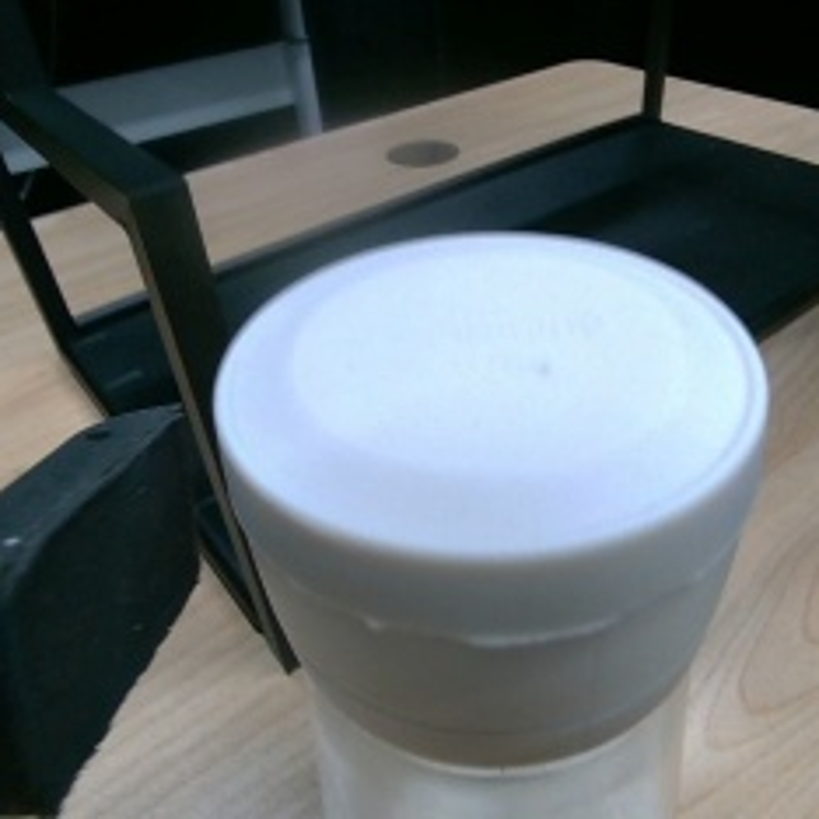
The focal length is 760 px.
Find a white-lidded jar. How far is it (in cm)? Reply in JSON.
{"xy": [495, 505], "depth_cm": 6.2}
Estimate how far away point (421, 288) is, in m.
0.089
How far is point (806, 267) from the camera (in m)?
0.343
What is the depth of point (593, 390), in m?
0.073
